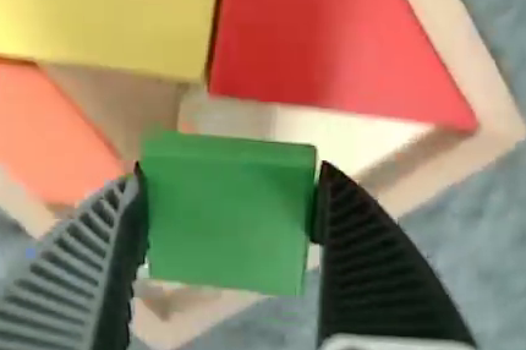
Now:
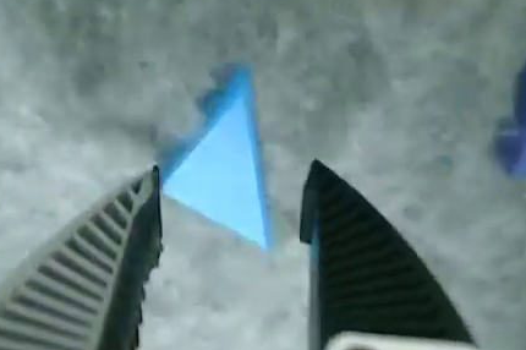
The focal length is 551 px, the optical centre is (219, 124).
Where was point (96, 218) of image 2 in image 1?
on the gripper
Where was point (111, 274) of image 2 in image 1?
on the gripper
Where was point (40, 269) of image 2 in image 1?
on the gripper
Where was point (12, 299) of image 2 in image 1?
on the gripper
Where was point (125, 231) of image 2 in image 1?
on the gripper
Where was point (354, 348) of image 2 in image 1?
on the gripper
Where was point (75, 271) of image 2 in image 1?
on the gripper
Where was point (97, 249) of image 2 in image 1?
on the gripper
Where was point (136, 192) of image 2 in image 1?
on the gripper
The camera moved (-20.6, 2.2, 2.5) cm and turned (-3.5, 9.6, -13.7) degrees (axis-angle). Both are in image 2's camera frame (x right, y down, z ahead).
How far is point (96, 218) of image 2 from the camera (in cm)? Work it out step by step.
In image 1: it moves with the camera, so can't triangulate
Depth by eye ≈ 10.8 cm
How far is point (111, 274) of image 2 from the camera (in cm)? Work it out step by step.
In image 1: it moves with the camera, so can't triangulate
Depth by eye ≈ 9.3 cm
